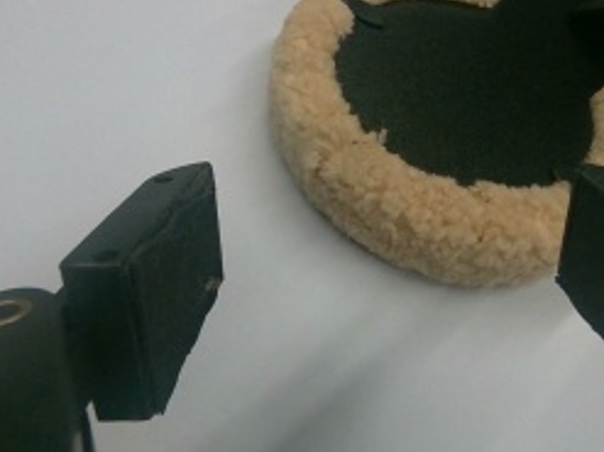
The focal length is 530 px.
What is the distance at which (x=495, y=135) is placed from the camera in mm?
167

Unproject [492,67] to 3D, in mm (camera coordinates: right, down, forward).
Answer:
(68, -57, 183)

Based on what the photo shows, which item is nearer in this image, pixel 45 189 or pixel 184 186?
pixel 184 186

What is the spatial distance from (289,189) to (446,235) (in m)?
0.06

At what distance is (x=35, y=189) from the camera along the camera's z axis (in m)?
0.17

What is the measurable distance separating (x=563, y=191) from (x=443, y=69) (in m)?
0.06

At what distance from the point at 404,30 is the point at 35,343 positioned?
16.0cm

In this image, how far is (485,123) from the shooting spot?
6.67 inches

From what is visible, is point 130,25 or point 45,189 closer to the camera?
point 45,189

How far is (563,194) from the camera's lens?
15.3 cm

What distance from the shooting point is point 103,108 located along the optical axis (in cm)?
19.2

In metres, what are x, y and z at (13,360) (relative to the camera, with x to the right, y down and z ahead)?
(-0.035, 0.017, 0.069)

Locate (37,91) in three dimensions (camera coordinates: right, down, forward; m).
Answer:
(-0.090, -0.047, 0.193)

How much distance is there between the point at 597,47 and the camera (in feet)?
0.64

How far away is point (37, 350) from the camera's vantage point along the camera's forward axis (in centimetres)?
7.1

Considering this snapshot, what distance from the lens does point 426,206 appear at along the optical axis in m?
0.15

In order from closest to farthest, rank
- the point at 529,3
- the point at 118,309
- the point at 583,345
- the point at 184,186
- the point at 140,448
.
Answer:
the point at 118,309
the point at 184,186
the point at 140,448
the point at 583,345
the point at 529,3

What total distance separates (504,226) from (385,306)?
0.143ft

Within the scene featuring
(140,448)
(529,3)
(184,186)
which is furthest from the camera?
(529,3)

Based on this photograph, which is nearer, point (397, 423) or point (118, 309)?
point (118, 309)

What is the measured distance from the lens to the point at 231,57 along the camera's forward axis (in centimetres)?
21.3

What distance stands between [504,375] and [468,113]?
0.08 m

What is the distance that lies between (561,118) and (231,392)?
13.8 cm
